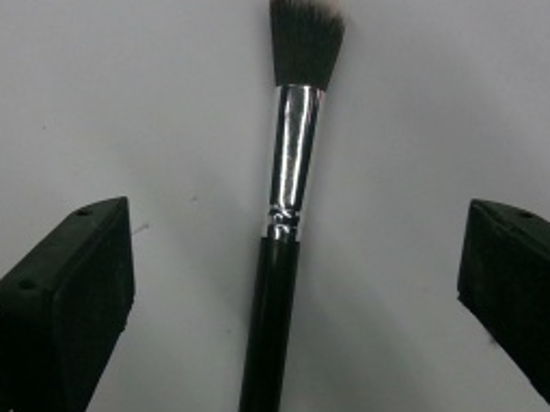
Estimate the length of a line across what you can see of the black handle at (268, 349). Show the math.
Real span ≈ 1.0 cm
Edge pixels: (249, 347), (285, 352)
Span in the image = √((285 − 249)² + (352 − 347)²) = 36 px
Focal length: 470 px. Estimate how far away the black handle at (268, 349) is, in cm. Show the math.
Depth = focal length × real span ÷ span in the image = 470 × 1.0 ÷ 36 = 13.1 cm
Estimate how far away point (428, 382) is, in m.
0.141
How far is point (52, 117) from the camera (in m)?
0.148
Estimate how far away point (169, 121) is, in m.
0.147
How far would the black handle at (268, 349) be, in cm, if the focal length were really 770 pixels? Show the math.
Depth = focal length × real span ÷ span in the image = 770 × 1.0 ÷ 36 = 21.4 cm
